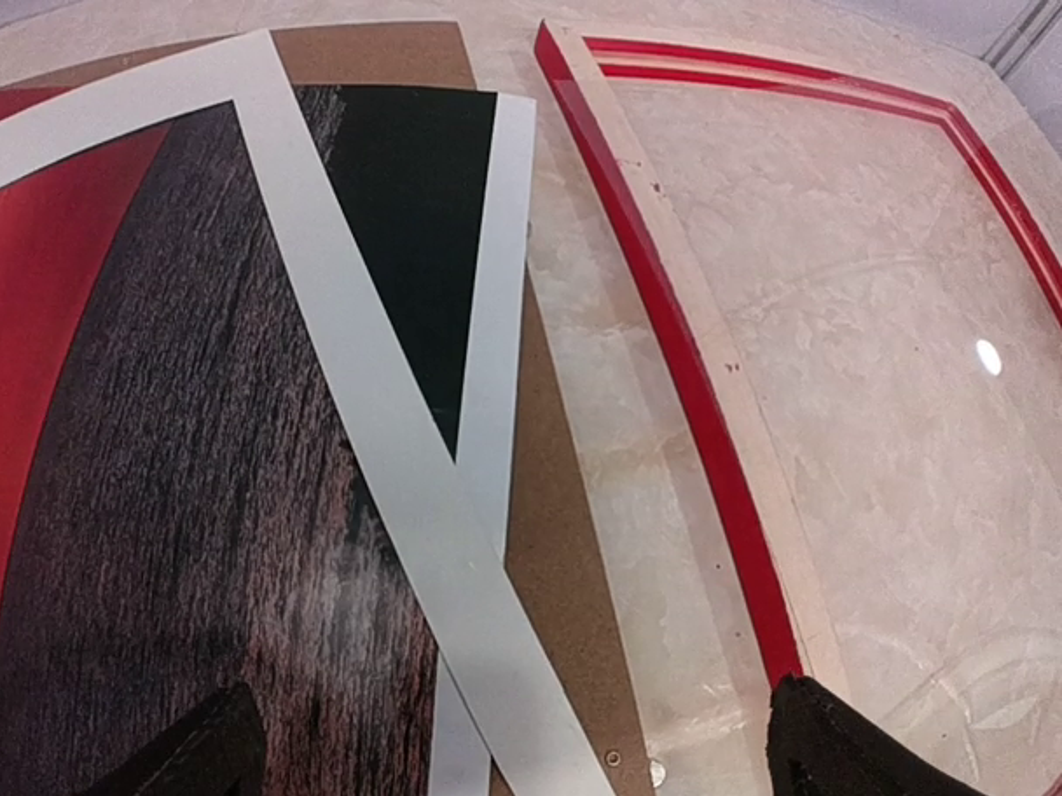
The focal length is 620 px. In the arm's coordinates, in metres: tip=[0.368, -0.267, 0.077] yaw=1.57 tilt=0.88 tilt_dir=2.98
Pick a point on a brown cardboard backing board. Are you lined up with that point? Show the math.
Brown cardboard backing board: at (556, 566)
Spot straight below the gripper: (465, 707)
Offset right in the picture ≈ 0.026 m
Offset up in the picture ≈ 0.039 m
Picture right, in the arm's axes = (cos(yaw), sin(yaw)) = (cos(1.57), sin(1.57)) = (0.001, 1.000)
Picture up, in the arm's axes = (-sin(yaw), cos(yaw)) = (-1.000, 0.001)
Move = offset right * picture right + offset up * picture up = 0.026 * (0.001, 1.000) + 0.039 * (-1.000, 0.001) = (-0.039, 0.026) m
Target = tip + move = (0.368, -0.267) + (-0.039, 0.026) = (0.329, -0.241) m
Length of the move = sqrt((-0.039)^2 + 0.026^2) = 0.047 m
Lined up (within 0.02 m)? 0.047 >= 0.02, so no
